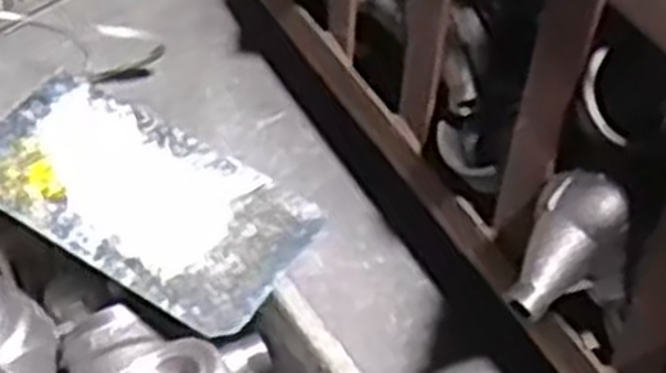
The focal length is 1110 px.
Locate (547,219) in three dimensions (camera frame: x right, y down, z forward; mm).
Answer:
(138, 22, 731)

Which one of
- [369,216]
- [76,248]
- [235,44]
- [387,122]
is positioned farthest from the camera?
[235,44]

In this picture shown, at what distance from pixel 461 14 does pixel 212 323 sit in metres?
0.332

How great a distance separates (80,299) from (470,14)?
0.358 metres

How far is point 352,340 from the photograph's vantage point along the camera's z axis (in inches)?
37.60

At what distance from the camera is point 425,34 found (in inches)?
33.95

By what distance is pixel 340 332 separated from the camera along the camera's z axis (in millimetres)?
959

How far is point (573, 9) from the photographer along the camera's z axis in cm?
69.3

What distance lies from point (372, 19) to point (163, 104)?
0.276m

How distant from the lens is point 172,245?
691mm

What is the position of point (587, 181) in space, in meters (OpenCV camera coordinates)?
(0.162, -0.003, 0.729)

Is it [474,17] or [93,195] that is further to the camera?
[474,17]

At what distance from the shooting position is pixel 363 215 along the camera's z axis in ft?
3.459

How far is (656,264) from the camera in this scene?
71.0 centimetres

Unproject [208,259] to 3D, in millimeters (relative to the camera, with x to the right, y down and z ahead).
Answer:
(-77, 45, 684)

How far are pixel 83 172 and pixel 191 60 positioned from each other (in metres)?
0.459

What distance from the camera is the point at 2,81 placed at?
1.152 metres

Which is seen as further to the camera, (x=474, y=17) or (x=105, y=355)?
(x=474, y=17)

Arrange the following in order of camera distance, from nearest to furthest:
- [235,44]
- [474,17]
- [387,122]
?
[474,17]
[387,122]
[235,44]

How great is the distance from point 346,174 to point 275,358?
39.3 centimetres

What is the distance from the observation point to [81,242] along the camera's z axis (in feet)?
2.265

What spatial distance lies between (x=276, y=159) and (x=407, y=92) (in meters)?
0.235
